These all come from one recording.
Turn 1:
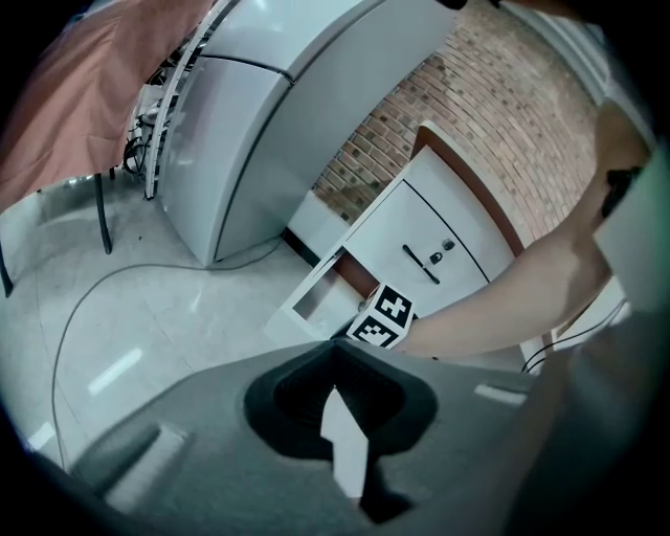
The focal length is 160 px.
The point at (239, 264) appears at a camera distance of 66.2 centimetres.
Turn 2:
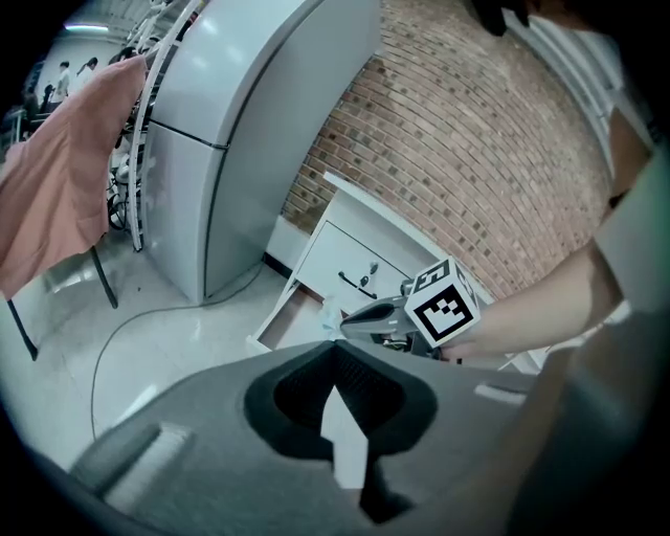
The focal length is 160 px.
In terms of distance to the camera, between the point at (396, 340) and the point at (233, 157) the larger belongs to the point at (233, 157).
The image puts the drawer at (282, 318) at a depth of 49.1 centimetres.
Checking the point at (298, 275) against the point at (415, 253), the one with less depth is the point at (415, 253).
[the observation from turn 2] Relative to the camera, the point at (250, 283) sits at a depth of 87.3 centimetres.
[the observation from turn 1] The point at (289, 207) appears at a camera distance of 78.5 centimetres.
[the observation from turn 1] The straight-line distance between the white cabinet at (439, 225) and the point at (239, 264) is 75.3 centimetres.
